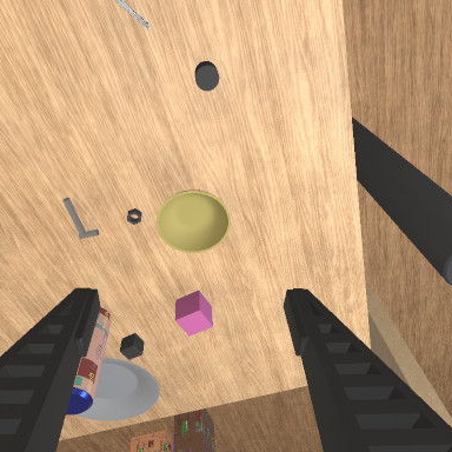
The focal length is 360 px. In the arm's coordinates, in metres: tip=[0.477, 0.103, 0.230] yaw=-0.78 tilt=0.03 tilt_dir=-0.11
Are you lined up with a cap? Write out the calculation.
Cap: at (206, 75)
Going straight down, the gripper lands at: (188, 86)
Gap right in the picture ≈ 0.016 m
Gap up in the picture ≈ 0.015 m
Picture right, in the arm's axes = (cos(yaw), sin(yaw)) = (cos(-0.78), sin(-0.78)) = (0.711, -0.703)
Picture up, in the arm's axes = (-sin(yaw), cos(yaw)) = (0.703, 0.711)
Move = gap right · picture right + gap up · picture up = 0.016 · (0.711, -0.703) + 0.015 · (0.703, 0.711) = (0.022, -0.001) m
New position = tip + move = (0.477, 0.103) + (0.022, -0.001) = (0.499, 0.102) m
Length of the move = √(0.022² + (-0.001)²) = 0.022 m
Lined up (within 0.02 m)? 0.022 ≥ 0.02, so no
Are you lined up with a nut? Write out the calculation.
Nut: at (134, 219)
Going straight down, the gripper lands at: (188, 86)
Gap right in the picture ≈ -0.066 m
Gap up in the picture ≈ -0.155 m
Picture right, in the arm's axes = (cos(yaw), sin(yaw)) = (cos(-0.78), sin(-0.78)) = (0.711, -0.703)
Picture up, in the arm's axes = (-sin(yaw), cos(yaw)) = (0.703, 0.711)
Move = gap right · picture right + gap up · picture up = -0.066 · (0.711, -0.703) + (-0.155) · (0.703, 0.711) = (-0.156, -0.064) m
New position = tip + move = (0.477, 0.103) + (-0.156, -0.064) = (0.321, 0.039) m
Length of the move = √((-0.156)² + (-0.064)²) = 0.169 m
Lined up (within 0.02 m)? 0.169 ≥ 0.02, so no
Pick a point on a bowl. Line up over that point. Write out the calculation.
Bowl: at (193, 221)
Going straight down, the gripper lands at: (188, 86)
Gap right in the picture ≈ 0.006 m
Gap up in the picture ≈ -0.158 m
Picture right, in the arm's axes = (cos(yaw), sin(yaw)) = (cos(-0.78), sin(-0.78)) = (0.711, -0.703)
Picture up, in the arm's axes = (-sin(yaw), cos(yaw)) = (0.703, 0.711)
Move = gap right · picture right + gap up · picture up = 0.006 · (0.711, -0.703) + (-0.158) · (0.703, 0.711) = (-0.107, -0.117) m
New position = tip + move = (0.477, 0.103) + (-0.107, -0.117) = (0.370, -0.014) m
Length of the move = √((-0.107)² + (-0.117)²) = 0.159 m
Already lined up (within 0.02 m)? 0.159 ≥ 0.02, so no
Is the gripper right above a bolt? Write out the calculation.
Bolt: at (133, 13)
Going straight down, the gripper lands at: (188, 86)
Gap right in the picture ≈ -0.049 m
Gap up in the picture ≈ 0.061 m
Picture right, in the arm's axes = (cos(yaw), sin(yaw)) = (cos(-0.78), sin(-0.78)) = (0.711, -0.703)
Picture up, in the arm's axes = (-sin(yaw), cos(yaw)) = (0.703, 0.711)
Move = gap right · picture right + gap up · picture up = -0.049 · (0.711, -0.703) + 0.061 · (0.703, 0.711) = (0.008, 0.078) m
New position = tip + move = (0.477, 0.103) + (0.008, 0.078) = (0.485, 0.181) m
Length of the move = √(0.008² + 0.078²) = 0.078 m
Lined up (within 0.02 m)? 0.078 ≥ 0.02, so no
